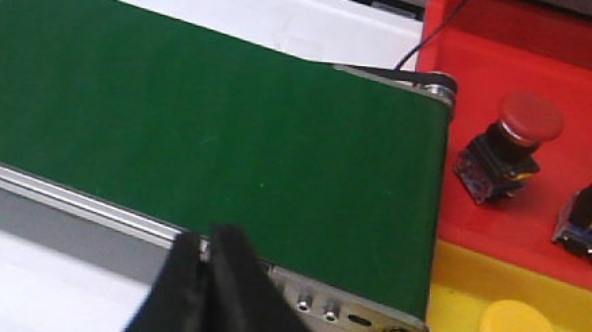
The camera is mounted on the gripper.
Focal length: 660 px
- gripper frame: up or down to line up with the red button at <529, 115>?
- For pointing at the red button at <529, 115>, the required vertical shift in the tool frame is down.
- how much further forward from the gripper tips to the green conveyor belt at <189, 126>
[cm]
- Approx. 25.4 cm.
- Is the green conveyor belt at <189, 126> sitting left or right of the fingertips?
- Left!
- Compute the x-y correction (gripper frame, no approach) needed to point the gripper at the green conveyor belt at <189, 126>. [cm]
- Move the gripper 1.2 cm to the left and 7.7 cm down.
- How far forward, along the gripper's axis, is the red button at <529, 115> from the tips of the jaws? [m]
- 0.278 m ahead.
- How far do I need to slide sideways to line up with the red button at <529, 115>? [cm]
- About 19.1 cm to the right, I think.
